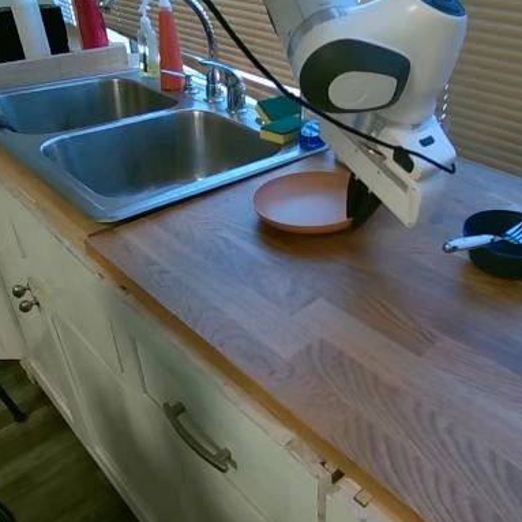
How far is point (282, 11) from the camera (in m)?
0.543
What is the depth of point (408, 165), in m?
0.584
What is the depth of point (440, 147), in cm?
59.7
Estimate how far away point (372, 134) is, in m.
0.597
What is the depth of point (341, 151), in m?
0.697
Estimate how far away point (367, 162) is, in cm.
66.2
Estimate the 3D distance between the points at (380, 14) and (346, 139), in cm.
20.5
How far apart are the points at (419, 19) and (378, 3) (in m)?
0.041
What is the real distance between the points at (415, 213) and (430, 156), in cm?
7.0
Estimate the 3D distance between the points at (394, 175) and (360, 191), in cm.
8.2
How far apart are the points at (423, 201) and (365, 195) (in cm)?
11.5
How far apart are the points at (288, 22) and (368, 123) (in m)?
0.136
